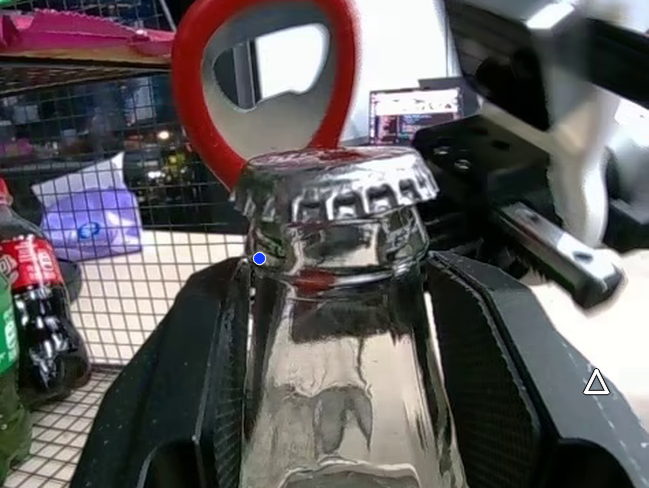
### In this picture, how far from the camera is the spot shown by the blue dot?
Somewhere near 8.7 centimetres.

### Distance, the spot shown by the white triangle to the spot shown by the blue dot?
Straight line: 5.0 centimetres.

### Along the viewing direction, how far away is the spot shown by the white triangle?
6.5 centimetres from the camera.

